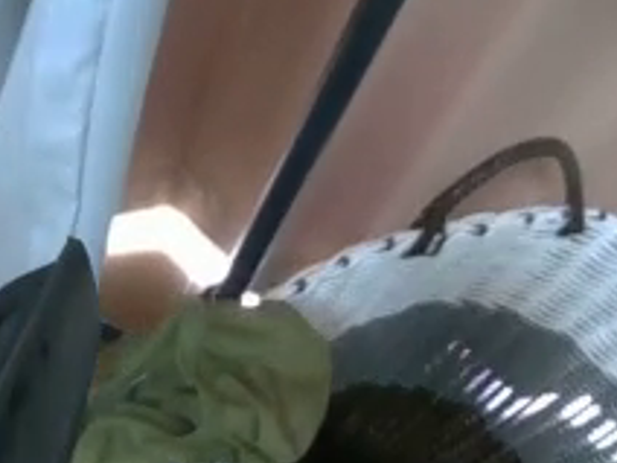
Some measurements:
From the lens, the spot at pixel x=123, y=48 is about 341 millimeters away.
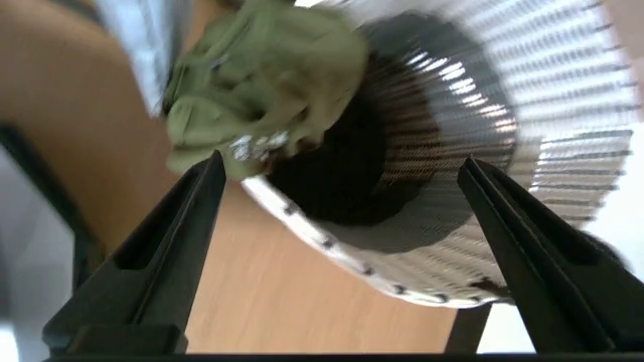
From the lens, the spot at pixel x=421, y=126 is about 710 millimeters away.
